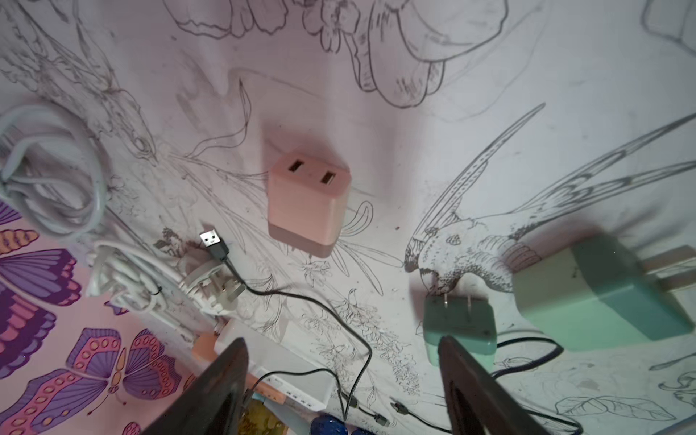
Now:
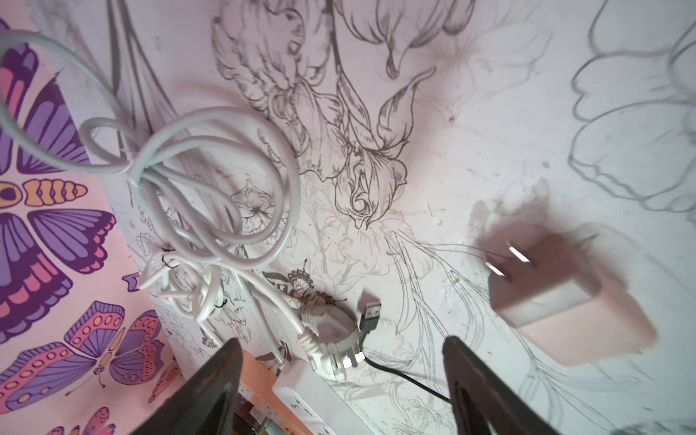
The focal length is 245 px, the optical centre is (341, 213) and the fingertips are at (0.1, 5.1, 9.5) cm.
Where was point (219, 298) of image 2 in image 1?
[149, 285]
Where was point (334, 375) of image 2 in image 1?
[212, 307]
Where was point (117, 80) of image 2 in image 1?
out of view
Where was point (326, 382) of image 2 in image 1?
[257, 331]
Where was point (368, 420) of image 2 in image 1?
[303, 354]
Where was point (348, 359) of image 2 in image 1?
[221, 289]
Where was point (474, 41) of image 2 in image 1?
out of view
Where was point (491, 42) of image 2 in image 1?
out of view
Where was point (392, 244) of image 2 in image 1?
[177, 168]
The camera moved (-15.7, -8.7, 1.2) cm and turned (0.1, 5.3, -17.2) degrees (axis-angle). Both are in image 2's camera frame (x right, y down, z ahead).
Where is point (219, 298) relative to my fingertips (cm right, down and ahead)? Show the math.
Match in image 1: (149, 285)
Lens distortion: small
Corrected for the turn = (149, 285) rotated by (-0.1, -5.3, 17.2) degrees = (95, 223)
Disparity in x = 95 - 219 = -124 px
Pixels from centre = 95 - 341 = -246 px
Depth = (focal length · move right - pixels from centre · move ahead) / disparity = (245 · (-15.7) - (-246) · 1.2) / (-124) = (-3846.5 - (-295.2)) / (-124) = -3551.3 / (-124) = 28.6 cm
Right of the camera ≈ -14.3 cm
Down from the camera ≈ 9.4 cm
From the fingertips = (right, down, depth) - fingertips = (-14.3, 9.4, 28.6) - (0.1, 5.1, 9.5) = (-14.4, 4.3, 19.1) cm
Is that point where the fingertips would close? no
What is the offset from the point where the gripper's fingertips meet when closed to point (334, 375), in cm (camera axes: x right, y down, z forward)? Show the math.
Match in image 1: (212, 307)
Lens distortion: small
Corrected for the turn = (212, 307) rotated by (-0.1, -5.3, 17.2) degrees = (158, 265)
Disparity in x = 158 - 334 = -176 px
Pixels from centre = 158 - 341 = -183 px
Depth = (focal length · move right - pixels from centre · move ahead) / disparity = (245 · (-15.7) - (-183) · 1.2) / (-176) = (-3846.5 - (-219.6)) / (-176) = -3626.9 / (-176) = 20.6 cm
Right of the camera ≈ -0.6 cm
Down from the camera ≈ 12.7 cm
From the fingertips = (right, down, depth) - fingertips = (-0.6, 12.7, 20.6) - (0.1, 5.1, 9.5) = (-0.7, 7.6, 11.1) cm
Is that point where the fingertips would close? no
